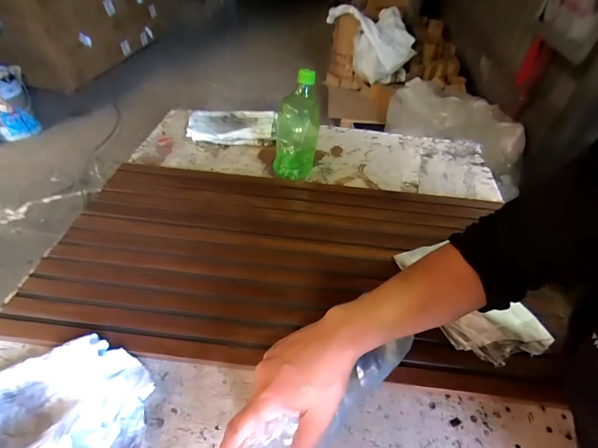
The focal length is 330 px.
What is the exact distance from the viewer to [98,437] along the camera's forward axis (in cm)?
34.2

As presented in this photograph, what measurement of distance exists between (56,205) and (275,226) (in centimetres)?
174.3

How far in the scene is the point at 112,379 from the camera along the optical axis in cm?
37.5

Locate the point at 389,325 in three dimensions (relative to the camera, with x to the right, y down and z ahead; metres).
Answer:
(0.085, 0.095, 0.304)

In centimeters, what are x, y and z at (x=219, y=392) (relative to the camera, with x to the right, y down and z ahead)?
(-9.5, 20.1, 38.7)

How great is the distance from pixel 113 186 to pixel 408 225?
1.823 ft

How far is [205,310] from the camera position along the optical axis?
447mm

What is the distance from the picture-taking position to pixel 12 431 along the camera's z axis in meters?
0.344

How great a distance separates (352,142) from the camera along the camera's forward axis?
32.05 inches

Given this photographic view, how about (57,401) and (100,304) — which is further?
(100,304)

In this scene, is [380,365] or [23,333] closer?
[380,365]

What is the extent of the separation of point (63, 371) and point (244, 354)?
209mm

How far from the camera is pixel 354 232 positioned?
0.567 meters

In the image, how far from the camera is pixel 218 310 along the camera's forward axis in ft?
1.466

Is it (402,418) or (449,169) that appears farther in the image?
(449,169)

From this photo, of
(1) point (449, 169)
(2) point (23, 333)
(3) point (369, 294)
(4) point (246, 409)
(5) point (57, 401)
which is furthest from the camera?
(1) point (449, 169)

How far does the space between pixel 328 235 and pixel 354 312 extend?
0.857ft

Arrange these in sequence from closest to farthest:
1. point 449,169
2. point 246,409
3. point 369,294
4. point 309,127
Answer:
point 246,409
point 369,294
point 309,127
point 449,169

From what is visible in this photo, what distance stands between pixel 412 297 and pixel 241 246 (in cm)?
29.5

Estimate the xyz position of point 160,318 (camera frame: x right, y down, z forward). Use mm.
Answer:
(-185, 125, 432)

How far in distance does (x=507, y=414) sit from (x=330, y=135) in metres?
0.651

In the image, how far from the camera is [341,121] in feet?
8.629

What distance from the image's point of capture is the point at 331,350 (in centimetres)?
28.2
